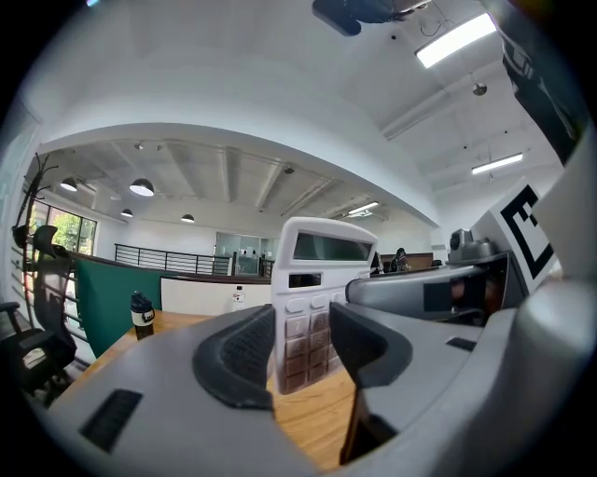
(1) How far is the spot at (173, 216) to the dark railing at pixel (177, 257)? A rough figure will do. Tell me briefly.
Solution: approx 160 cm
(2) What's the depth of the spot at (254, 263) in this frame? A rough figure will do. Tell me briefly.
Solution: It's 563 cm away.
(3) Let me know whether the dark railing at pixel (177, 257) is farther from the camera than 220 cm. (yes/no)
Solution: yes
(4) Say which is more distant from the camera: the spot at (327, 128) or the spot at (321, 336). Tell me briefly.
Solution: The spot at (327, 128), by depth.
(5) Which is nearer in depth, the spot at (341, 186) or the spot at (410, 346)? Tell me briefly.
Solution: The spot at (410, 346) is closest.
